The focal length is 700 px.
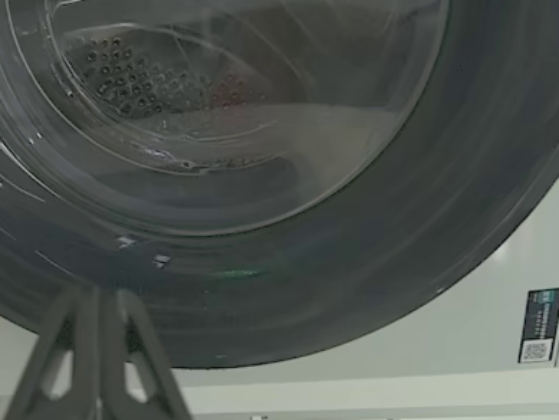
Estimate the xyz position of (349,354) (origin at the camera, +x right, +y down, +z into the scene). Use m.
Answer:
(0.050, 0.108, 0.541)

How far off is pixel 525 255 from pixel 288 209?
0.158m

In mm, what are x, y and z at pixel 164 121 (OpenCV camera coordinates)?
(-77, -60, 477)

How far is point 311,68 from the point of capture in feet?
1.526

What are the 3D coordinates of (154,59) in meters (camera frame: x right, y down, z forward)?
(-0.082, -0.099, 0.463)

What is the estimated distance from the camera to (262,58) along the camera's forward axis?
0.465 meters

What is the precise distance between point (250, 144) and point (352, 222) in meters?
0.084

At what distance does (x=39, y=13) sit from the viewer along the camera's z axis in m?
0.438

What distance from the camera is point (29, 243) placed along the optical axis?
1.451 ft

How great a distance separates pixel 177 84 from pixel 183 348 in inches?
7.05

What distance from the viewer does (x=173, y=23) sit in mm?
456

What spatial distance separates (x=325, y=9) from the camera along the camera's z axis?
454 mm

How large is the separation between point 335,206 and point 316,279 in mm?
50

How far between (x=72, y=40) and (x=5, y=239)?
0.456 ft

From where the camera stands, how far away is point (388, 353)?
1.782ft

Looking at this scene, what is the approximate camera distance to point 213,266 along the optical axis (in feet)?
1.545

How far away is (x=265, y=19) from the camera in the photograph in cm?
45.7

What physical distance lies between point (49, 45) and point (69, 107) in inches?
1.70
